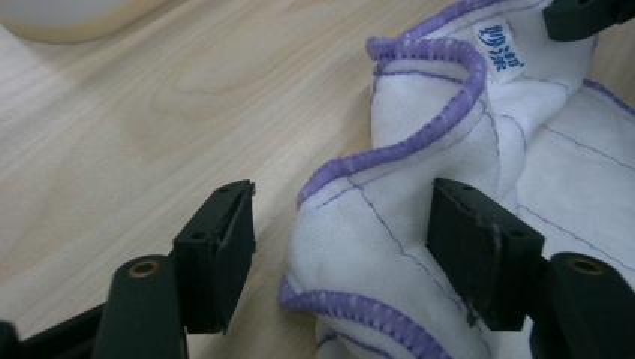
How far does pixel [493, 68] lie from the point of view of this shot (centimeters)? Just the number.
14.2
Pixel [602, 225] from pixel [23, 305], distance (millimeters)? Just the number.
207
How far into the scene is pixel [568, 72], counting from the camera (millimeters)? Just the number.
142
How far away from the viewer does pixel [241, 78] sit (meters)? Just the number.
0.141
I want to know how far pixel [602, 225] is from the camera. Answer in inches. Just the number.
5.1
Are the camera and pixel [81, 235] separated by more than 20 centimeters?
No.
